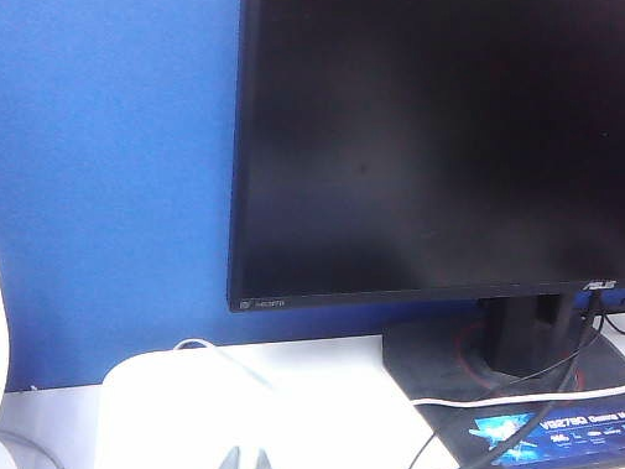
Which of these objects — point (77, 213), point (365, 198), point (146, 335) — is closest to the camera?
point (365, 198)

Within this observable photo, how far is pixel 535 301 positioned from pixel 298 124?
31.1 cm

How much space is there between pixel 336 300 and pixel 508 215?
14.0cm

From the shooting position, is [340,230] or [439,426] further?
[439,426]

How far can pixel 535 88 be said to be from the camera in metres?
0.373

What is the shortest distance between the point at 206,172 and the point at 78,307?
183 mm

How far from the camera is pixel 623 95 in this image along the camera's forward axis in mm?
392

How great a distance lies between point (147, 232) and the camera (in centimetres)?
51.2

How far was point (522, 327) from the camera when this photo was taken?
1.780ft

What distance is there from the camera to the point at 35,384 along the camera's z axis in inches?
22.21

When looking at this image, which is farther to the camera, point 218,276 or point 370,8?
point 218,276

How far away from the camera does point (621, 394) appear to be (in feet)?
1.841

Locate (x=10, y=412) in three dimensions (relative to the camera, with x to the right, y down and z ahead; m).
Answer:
(-0.287, 0.170, 0.534)

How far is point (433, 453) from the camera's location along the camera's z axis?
476 mm

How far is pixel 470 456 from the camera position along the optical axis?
47.2cm

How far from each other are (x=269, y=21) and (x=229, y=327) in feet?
1.158

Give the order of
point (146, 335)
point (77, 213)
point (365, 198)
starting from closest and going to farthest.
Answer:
1. point (365, 198)
2. point (77, 213)
3. point (146, 335)

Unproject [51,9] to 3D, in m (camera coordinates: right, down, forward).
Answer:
(-0.191, -0.165, 0.409)

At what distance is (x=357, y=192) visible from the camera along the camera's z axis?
14.75 inches

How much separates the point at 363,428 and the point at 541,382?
7.44 inches

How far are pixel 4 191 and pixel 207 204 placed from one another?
0.167 metres

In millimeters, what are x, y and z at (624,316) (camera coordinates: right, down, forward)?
(389, 102, 713)

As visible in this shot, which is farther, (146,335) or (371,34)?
(146,335)
